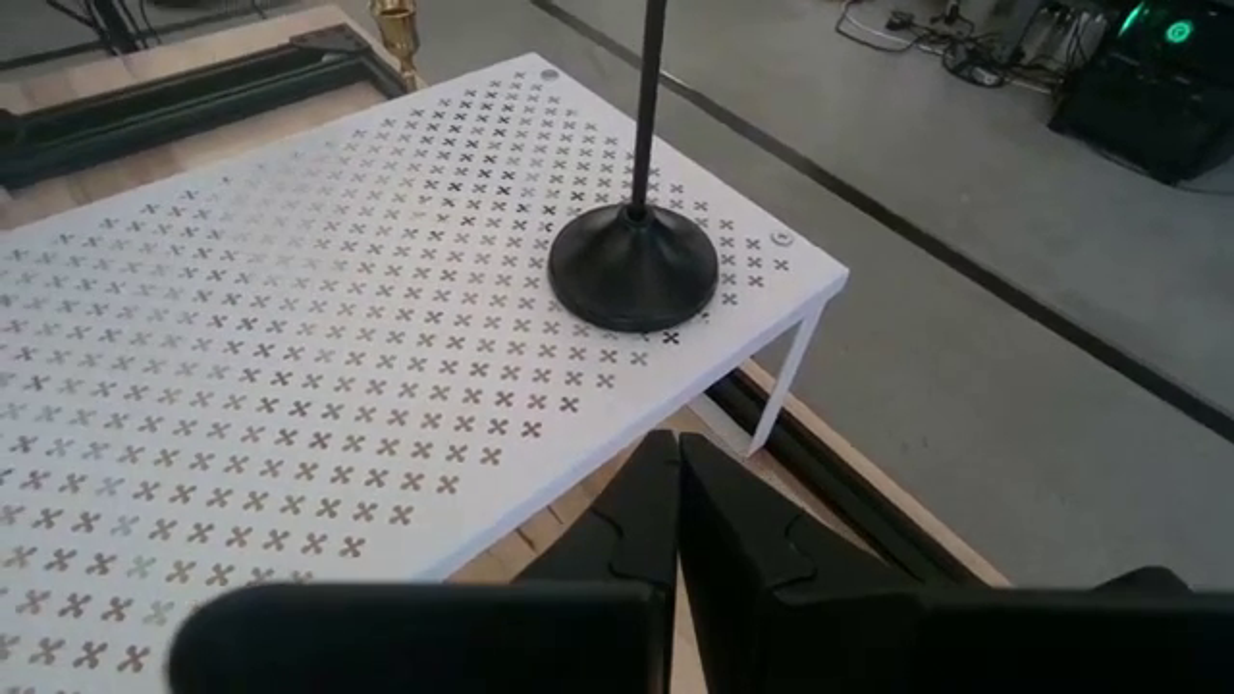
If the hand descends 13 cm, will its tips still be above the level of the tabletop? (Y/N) N
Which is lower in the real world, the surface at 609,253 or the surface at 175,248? surface at 175,248
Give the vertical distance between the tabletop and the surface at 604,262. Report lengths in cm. 1.8
